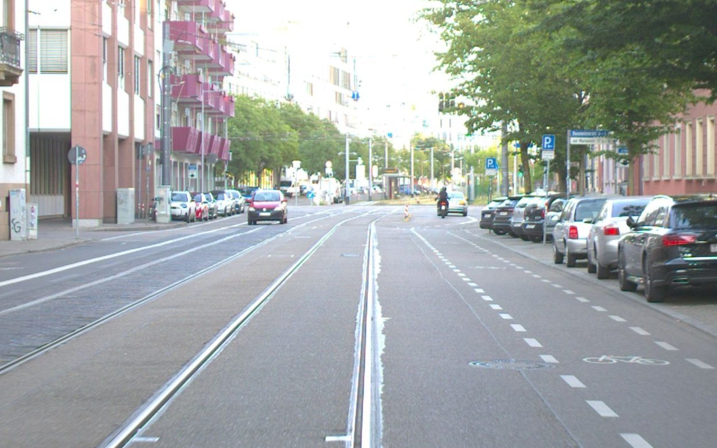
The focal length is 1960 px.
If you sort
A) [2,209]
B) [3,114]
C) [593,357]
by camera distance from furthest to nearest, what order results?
[3,114]
[2,209]
[593,357]

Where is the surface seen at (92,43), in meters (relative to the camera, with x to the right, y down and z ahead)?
(-10.72, -7.24, 79.15)

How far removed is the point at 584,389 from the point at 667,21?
57.9 ft

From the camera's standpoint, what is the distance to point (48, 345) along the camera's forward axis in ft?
62.3

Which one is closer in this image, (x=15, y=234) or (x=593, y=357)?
(x=593, y=357)

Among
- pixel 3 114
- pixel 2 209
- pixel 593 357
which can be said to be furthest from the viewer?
pixel 3 114

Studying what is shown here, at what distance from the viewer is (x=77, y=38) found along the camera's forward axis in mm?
79283

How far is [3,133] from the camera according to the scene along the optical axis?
54.1 metres

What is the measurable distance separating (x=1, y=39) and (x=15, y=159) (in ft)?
11.9

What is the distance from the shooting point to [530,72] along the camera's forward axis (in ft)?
178

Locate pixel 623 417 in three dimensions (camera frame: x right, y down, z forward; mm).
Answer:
(1828, 1325, 13487)

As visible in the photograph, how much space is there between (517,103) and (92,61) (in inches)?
901

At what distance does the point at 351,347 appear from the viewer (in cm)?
1859

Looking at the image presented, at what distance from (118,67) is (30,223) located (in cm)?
2252

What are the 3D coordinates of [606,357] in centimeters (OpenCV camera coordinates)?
(234, 125, 1840)

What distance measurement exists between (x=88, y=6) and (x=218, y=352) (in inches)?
2461

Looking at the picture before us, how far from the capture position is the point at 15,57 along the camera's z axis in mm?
54190

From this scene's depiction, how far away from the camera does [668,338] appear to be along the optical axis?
20.9 meters

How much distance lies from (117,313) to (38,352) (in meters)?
5.50

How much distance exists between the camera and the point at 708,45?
1183 inches

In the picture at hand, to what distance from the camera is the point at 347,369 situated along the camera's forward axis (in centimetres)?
1629

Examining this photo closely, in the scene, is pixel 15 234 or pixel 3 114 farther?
pixel 3 114
